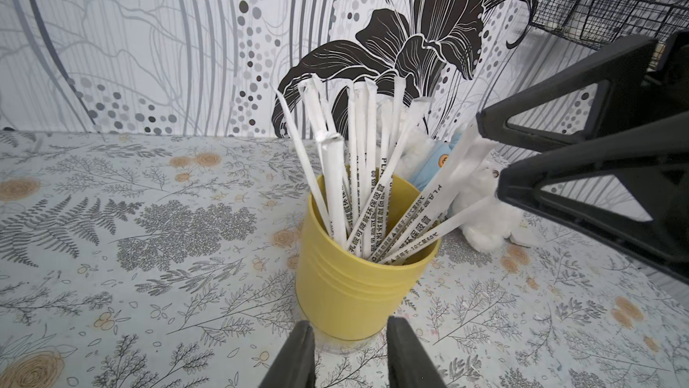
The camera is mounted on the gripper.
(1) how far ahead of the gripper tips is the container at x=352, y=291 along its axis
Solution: About 3.1 in.
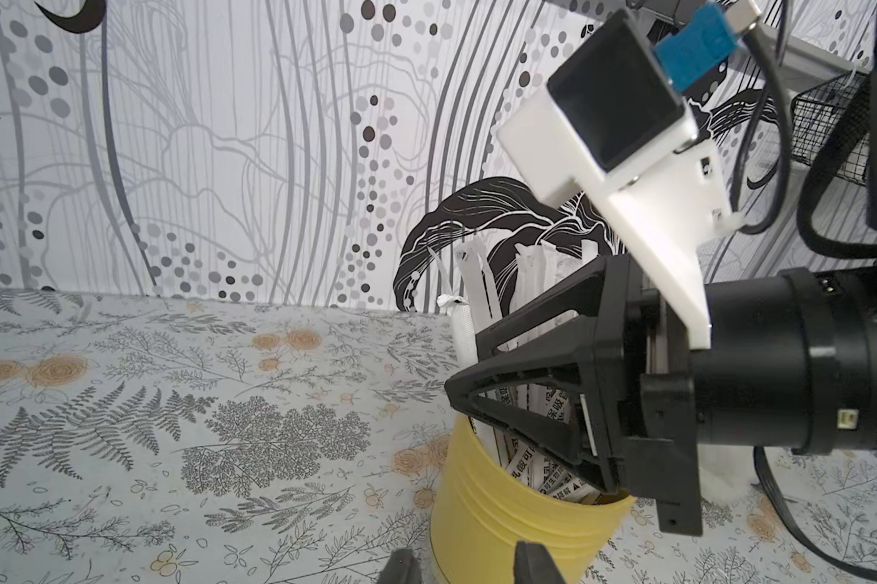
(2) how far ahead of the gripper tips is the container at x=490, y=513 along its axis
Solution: About 3.9 in.
